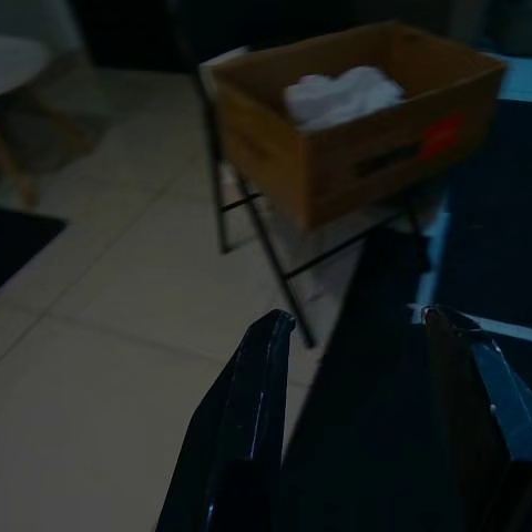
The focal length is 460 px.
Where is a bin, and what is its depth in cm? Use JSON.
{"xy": [321, 174], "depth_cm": 69.0}
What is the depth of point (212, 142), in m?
0.966
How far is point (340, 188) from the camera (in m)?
0.735
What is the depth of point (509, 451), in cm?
6.3
